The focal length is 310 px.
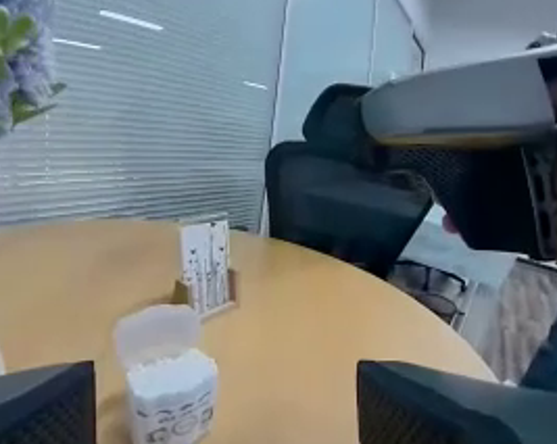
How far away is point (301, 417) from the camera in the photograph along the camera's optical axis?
292mm

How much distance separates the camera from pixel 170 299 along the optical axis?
469 mm

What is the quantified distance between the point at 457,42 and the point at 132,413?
4429mm

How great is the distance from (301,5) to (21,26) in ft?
5.30

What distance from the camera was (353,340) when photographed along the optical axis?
1.453ft

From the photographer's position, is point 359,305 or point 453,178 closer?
point 453,178

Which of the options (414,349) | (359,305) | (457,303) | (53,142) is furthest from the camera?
(457,303)

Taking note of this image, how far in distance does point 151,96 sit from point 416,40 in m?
3.37

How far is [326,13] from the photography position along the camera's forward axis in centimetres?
154.6

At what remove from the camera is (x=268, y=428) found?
0.27 metres

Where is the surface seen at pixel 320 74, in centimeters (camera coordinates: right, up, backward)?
(24.3, 81.0, -163.5)

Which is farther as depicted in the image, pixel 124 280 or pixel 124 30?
pixel 124 30

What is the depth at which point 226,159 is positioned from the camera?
120.9cm

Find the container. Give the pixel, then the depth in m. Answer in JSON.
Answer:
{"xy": [172, 409], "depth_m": 0.206}

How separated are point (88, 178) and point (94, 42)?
37.4 cm

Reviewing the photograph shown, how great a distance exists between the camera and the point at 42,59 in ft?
0.37

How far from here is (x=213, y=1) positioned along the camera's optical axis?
942mm

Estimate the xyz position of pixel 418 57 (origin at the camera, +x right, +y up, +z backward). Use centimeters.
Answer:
(165.4, 187.4, -329.2)
